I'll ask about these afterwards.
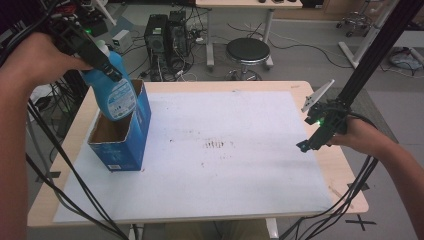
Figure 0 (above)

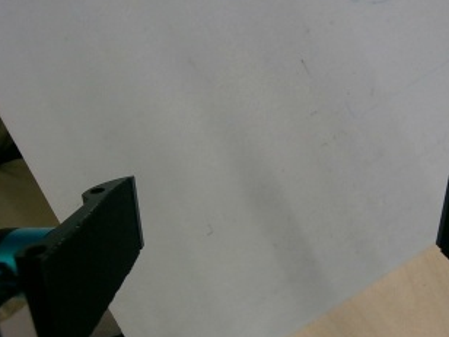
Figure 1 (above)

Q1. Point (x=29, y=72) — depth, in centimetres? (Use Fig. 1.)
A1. 27.8

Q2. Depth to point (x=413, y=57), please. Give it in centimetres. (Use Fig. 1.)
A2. 25.5

